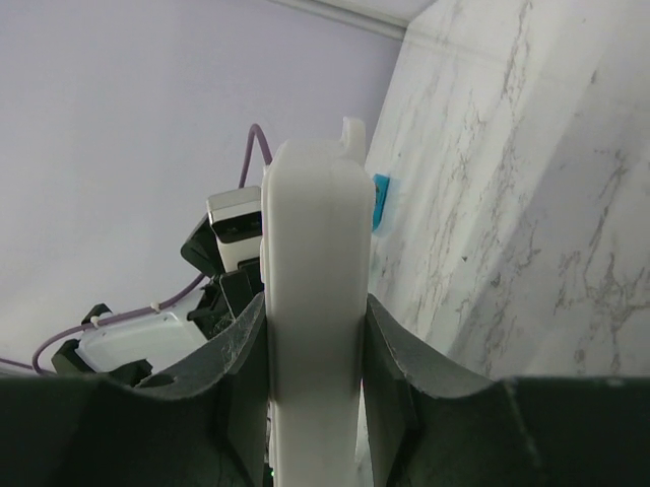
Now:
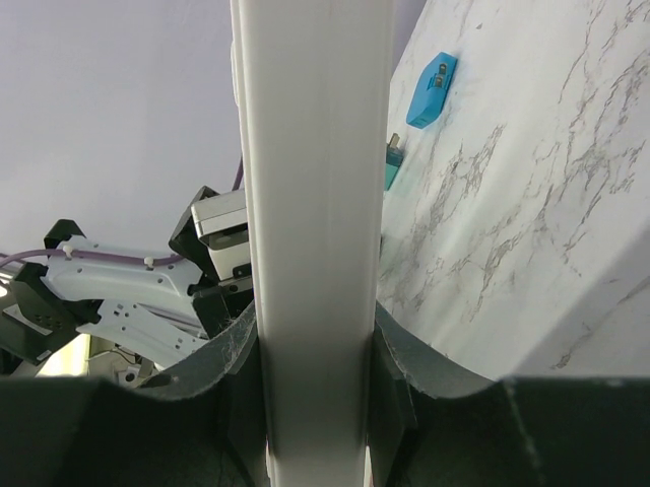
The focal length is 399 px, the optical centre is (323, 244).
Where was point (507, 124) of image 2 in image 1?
[407, 241]
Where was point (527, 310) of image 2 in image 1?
hidden
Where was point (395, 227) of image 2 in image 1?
hidden
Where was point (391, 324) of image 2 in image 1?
on the gripper
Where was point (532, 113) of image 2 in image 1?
[418, 234]
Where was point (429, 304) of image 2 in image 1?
hidden
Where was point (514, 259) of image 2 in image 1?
hidden
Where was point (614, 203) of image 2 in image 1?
[444, 312]
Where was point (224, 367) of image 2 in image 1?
on the gripper
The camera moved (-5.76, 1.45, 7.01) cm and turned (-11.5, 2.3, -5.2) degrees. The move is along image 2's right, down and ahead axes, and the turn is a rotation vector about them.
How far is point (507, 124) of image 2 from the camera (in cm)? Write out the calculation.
Same point in image 1: (407, 241)
Lens distortion: small
Corrected for the turn = (407, 241) rotated by (11.5, -2.3, 5.2) degrees = (395, 167)
Parallax in x = 395 - 507 = -112 px
Pixels from centre = 395 - 323 = 72 px
Depth = (focal length * move right - pixels from centre * move ahead) / parallax = (399 * (-5.76) - 72 * 7.01) / (-112) = (-2298.24 - 504.72) / (-112) = -2802.96 / (-112) = 25.0 cm
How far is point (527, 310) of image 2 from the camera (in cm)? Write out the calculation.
Same point in image 1: hidden, so can't triangulate
Depth ~ 17.9 cm
